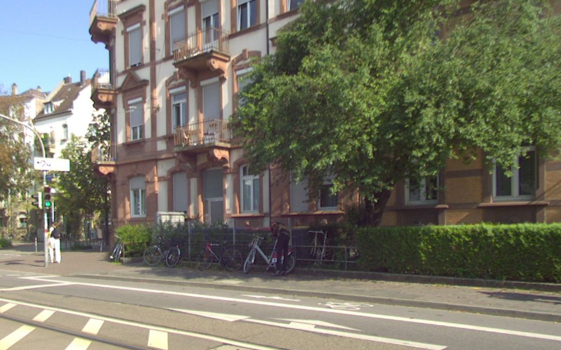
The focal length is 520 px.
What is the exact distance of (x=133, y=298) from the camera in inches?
414

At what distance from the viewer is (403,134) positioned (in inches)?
448

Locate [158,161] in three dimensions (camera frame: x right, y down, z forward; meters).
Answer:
(-5.77, -0.66, 24.44)

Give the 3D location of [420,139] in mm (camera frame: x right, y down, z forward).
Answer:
(2701, -647, 11082)

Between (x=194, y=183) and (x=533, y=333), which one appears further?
(x=194, y=183)

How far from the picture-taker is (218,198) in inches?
882

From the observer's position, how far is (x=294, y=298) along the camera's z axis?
10.6 metres

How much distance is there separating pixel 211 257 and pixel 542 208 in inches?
360

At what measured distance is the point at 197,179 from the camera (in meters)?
22.9

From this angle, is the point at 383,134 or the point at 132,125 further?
the point at 132,125

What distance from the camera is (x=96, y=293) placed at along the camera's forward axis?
37.3ft

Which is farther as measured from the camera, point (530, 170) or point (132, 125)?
point (132, 125)

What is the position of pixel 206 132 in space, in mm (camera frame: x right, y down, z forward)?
(-3267, -1817, 22985)

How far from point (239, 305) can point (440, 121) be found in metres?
5.03

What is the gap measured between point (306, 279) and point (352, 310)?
4298 mm

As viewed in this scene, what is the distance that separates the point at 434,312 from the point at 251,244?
21.7 feet

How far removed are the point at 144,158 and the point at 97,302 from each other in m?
15.4

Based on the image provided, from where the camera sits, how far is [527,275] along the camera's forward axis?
35.4 ft

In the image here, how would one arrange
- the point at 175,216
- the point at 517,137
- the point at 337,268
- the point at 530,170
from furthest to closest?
the point at 175,216
the point at 530,170
the point at 337,268
the point at 517,137

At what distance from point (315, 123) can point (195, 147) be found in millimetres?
10193

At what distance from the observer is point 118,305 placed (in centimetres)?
954

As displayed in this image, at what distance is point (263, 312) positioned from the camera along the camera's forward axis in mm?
8847

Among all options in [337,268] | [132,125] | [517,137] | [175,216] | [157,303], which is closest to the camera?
[157,303]
